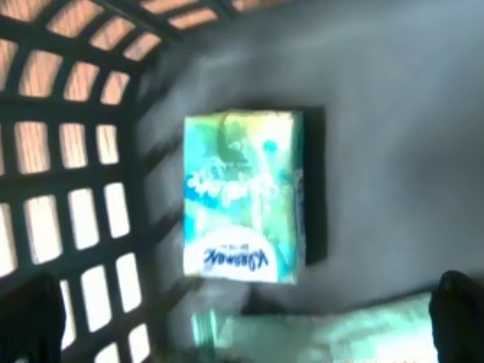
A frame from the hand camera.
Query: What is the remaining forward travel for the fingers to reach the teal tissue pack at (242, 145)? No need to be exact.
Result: Around 11 centimeters to go.
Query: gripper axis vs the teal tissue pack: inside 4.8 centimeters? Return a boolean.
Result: true
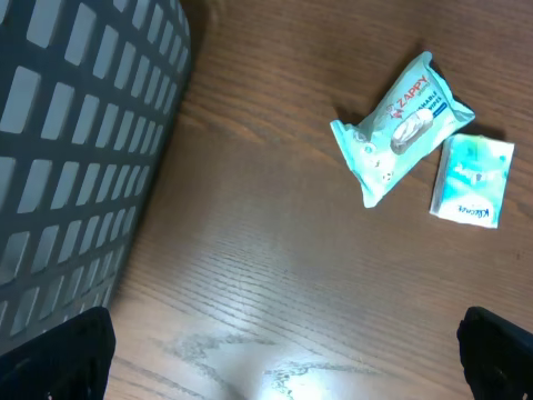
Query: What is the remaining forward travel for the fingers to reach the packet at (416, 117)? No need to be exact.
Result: Around 23 centimeters to go.
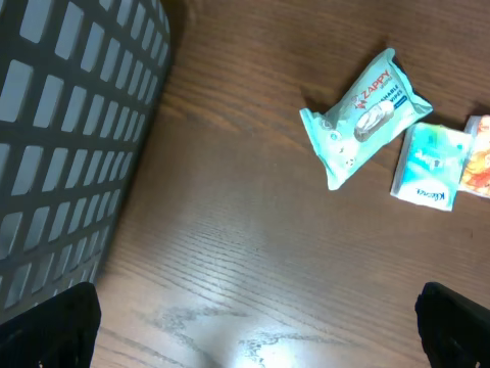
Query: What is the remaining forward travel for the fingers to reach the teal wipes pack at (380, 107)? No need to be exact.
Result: Around 23 centimeters to go.
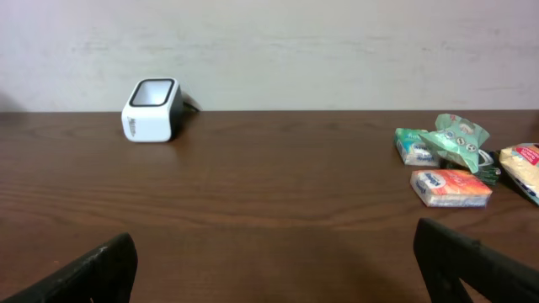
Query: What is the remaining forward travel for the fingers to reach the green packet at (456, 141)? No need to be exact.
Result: Around 27 centimeters to go.
